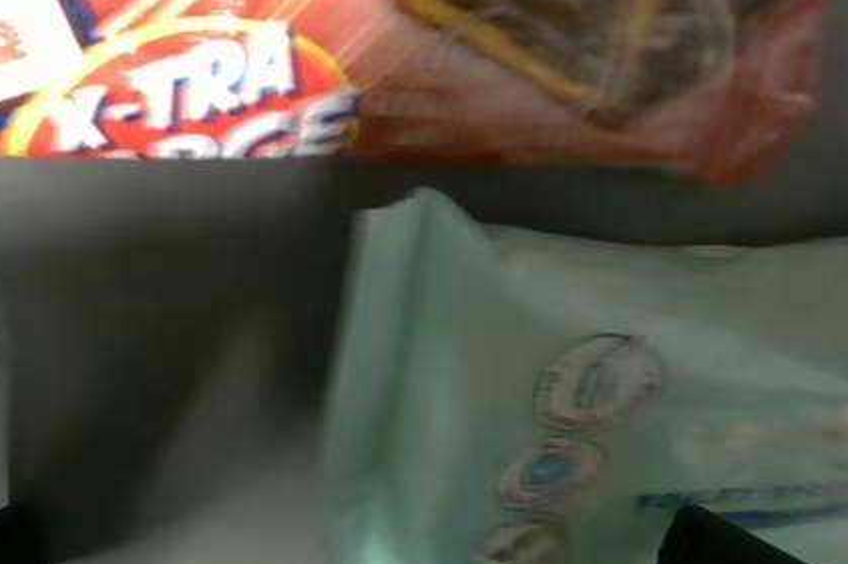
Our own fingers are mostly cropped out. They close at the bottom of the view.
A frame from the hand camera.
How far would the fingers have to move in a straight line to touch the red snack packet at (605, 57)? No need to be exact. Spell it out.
seven centimetres

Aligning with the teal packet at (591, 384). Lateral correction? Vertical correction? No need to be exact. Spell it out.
right by three centimetres, up by three centimetres

